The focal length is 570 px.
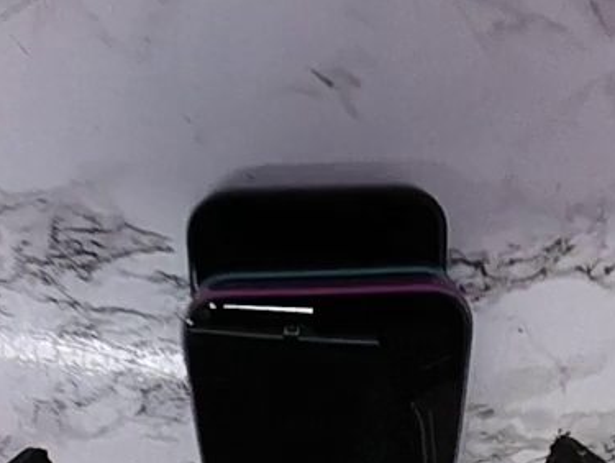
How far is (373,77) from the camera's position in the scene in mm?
153

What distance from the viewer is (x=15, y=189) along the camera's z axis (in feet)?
0.522

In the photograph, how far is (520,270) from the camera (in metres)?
0.166

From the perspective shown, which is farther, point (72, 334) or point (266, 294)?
point (72, 334)

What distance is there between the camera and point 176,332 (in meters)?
0.169

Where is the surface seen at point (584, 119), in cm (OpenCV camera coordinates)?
(8.4, -3.3, 15.5)

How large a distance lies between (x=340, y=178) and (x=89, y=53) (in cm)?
8.2

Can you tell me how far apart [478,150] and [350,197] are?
0.136ft

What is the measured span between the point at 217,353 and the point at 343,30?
93 mm

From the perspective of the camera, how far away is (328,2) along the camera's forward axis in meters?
0.148

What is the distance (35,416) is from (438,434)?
0.445ft

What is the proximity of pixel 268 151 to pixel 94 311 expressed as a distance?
0.243 feet

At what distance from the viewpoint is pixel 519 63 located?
0.498 ft

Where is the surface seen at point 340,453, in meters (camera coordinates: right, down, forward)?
(0.009, 0.062, 0.151)

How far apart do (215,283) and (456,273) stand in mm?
72

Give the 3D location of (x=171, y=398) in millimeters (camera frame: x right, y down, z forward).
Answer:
(-44, 54, 175)

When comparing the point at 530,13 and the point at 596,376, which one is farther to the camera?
the point at 596,376

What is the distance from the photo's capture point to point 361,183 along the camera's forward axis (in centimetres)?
15.9

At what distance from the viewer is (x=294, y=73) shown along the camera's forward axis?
0.500 feet

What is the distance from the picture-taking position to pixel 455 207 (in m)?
0.161

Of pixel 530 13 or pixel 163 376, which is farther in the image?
pixel 163 376
